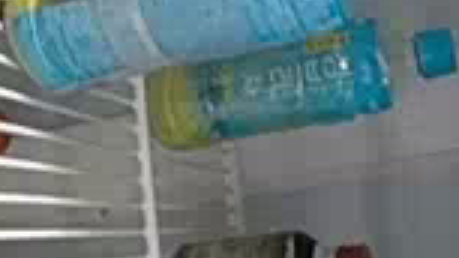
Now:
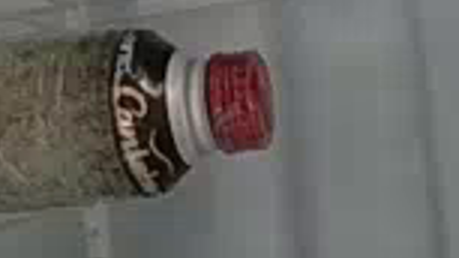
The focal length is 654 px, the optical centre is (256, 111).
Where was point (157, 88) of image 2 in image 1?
out of view
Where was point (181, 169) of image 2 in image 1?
out of view
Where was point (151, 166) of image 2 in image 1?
out of view
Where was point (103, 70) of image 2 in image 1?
out of view
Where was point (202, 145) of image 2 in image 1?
out of view
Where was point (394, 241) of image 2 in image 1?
out of view
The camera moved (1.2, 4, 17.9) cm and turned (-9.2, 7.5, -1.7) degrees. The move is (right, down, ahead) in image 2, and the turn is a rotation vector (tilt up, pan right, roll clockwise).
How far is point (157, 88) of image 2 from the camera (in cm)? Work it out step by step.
Same point in image 1: out of view, so can't triangulate
Estimated depth ≈ 23.0 cm
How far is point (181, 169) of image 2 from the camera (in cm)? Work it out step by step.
Same point in image 1: out of view, so can't triangulate
Estimated depth ≈ 24.4 cm
